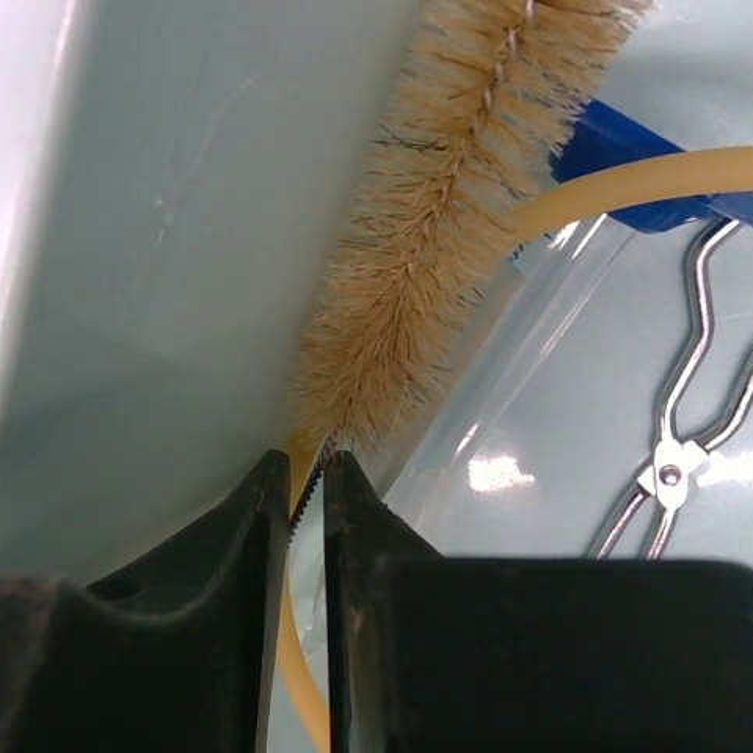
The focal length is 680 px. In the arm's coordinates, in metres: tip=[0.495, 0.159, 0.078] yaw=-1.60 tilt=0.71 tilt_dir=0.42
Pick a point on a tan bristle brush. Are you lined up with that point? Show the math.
Tan bristle brush: at (505, 61)
Where the gripper would land if lowered vertically: (333, 437)
Offset right in the picture ~ 0.036 m
Offset up in the picture ~ 0.085 m
Picture right, in the arm's axes = (cos(yaw), sin(yaw)) = (cos(-1.60), sin(-1.60)) = (-0.029, -1.000)
Picture up, in the arm's axes = (-sin(yaw), cos(yaw)) = (1.000, -0.029)
Move = offset right * picture right + offset up * picture up = 0.036 * (-0.029, -1.000) + 0.085 * (1.000, -0.029) = (0.084, -0.038) m
Goal = tip + move = (0.495, 0.159) + (0.084, -0.038) = (0.579, 0.121) m
Distance to move = sqrt(0.084**2 + (-0.038)**2) = 0.092 m
Lined up (within 0.02 m)? 0.092 >= 0.02, so no
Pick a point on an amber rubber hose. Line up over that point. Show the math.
Amber rubber hose: at (731, 168)
Where the gripper would land if lowered vertically: (333, 437)
Offset right in the picture ~ 0.081 m
Offset up in the picture ~ 0.062 m
Picture right, in the arm's axes = (cos(yaw), sin(yaw)) = (cos(-1.60), sin(-1.60)) = (-0.029, -1.000)
Picture up, in the arm's axes = (-sin(yaw), cos(yaw)) = (1.000, -0.029)
Move = offset right * picture right + offset up * picture up = 0.081 * (-0.029, -1.000) + 0.062 * (1.000, -0.029) = (0.060, -0.083) m
Goal = tip + move = (0.495, 0.159) + (0.060, -0.083) = (0.555, 0.076) m
Distance to move = sqrt(0.060**2 + (-0.083)**2) = 0.102 m
Lined up to begin with (within 0.02 m)? 0.102 >= 0.02, so no
